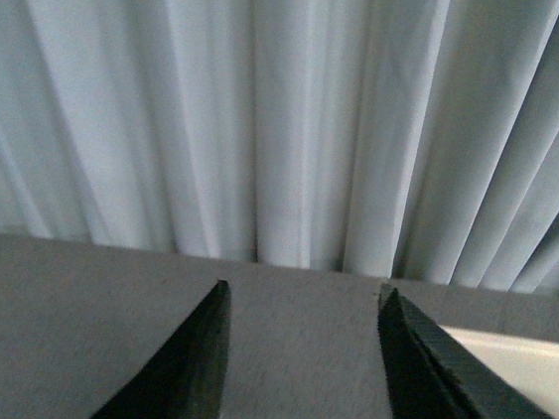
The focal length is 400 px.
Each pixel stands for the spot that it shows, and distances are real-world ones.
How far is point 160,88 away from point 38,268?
34.4cm

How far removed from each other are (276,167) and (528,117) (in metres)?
0.283

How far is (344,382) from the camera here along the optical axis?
43.4cm

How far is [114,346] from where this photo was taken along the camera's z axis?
0.463m

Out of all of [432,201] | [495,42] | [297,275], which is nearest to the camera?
[495,42]

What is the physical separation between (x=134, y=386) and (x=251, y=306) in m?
0.479

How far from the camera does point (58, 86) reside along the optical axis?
1.473 feet

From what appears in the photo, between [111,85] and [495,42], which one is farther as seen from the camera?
[111,85]

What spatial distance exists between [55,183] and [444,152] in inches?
21.63

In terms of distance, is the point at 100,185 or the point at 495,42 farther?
the point at 100,185

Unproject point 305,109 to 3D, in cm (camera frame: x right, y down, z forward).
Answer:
(2.9, -11.5, 45.7)

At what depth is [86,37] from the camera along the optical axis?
444 millimetres

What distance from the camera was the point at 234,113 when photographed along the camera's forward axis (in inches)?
19.88

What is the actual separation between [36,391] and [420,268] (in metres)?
0.513

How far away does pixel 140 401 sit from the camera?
0.061m

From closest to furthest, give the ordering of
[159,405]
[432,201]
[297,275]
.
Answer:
1. [159,405]
2. [432,201]
3. [297,275]

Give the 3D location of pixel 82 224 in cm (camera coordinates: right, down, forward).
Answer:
(-31.7, 2.5, 62.5)

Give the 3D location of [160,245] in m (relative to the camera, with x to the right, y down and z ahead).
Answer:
(-0.196, 0.060, 0.646)

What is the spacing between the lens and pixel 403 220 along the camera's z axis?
0.570 m

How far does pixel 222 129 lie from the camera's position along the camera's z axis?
516 mm

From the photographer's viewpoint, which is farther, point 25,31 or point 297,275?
point 297,275

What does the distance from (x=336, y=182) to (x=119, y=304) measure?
1.103 feet

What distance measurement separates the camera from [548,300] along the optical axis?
565 mm
